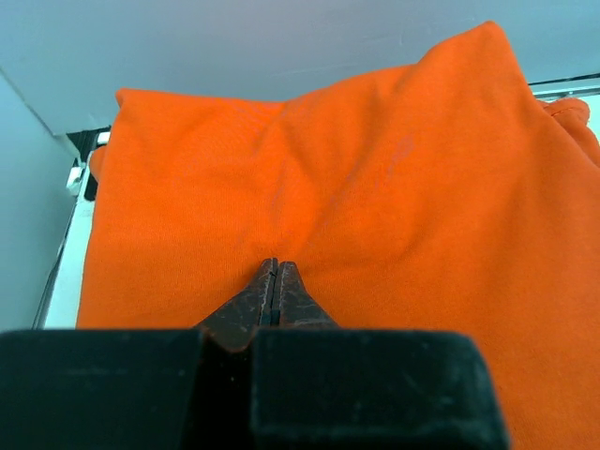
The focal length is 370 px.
From where the picture was taken, pixel 25,79 is about 8.1 inches away.
The camera is separated from pixel 157,270 by 5.7 inches.
The distance between the camera and pixel 182,111 comes out to 6.9 inches.
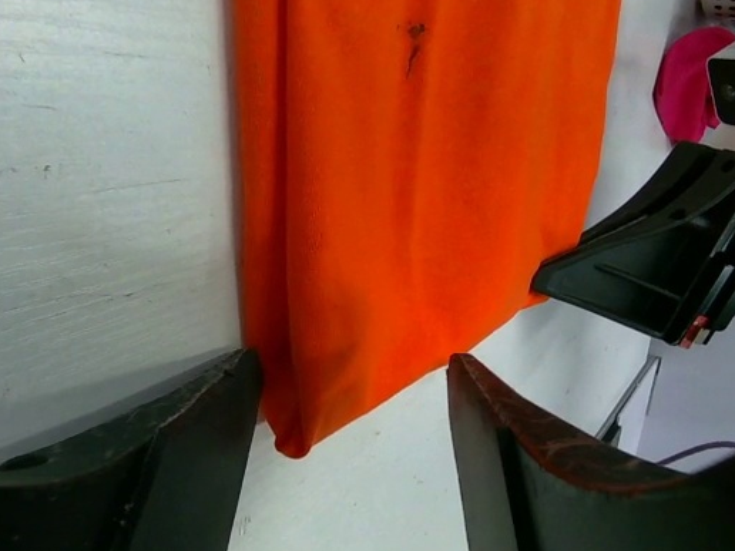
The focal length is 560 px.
From where the picture was taken, pixel 712,449 is about 29.6 inches away.
The camera is separated from pixel 379,486 by 8.8 inches.
The distance between the camera and pixel 727,195 comes out to 11.0 inches.
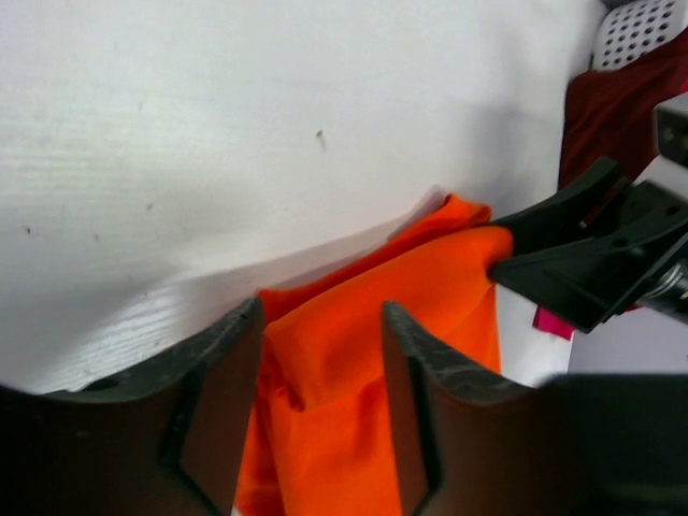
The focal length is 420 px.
From where the picture was taken, pixel 602,287 is about 11.0 inches away.
The camera is separated from pixel 563,251 by 10.7 inches.
The distance between the camera and pixel 185,460 comes out to 3.0 inches.
